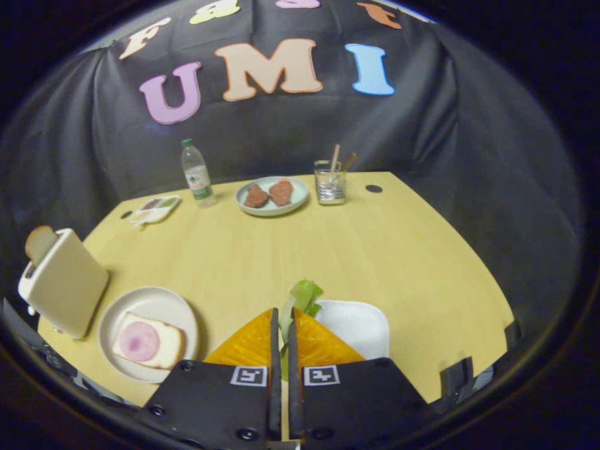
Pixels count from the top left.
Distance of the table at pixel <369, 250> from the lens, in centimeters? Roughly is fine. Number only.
41
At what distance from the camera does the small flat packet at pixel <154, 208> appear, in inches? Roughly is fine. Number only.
23
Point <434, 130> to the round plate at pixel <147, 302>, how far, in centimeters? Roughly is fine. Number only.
115
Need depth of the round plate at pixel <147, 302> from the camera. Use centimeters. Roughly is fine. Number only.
27
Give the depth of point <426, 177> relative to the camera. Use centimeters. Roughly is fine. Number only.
83
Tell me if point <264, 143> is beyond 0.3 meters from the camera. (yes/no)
Yes.
